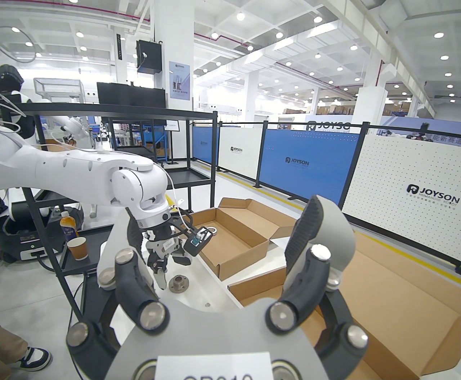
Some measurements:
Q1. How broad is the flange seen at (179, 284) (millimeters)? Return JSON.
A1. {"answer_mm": 52}

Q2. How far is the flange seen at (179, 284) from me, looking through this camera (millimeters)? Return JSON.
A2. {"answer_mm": 437}

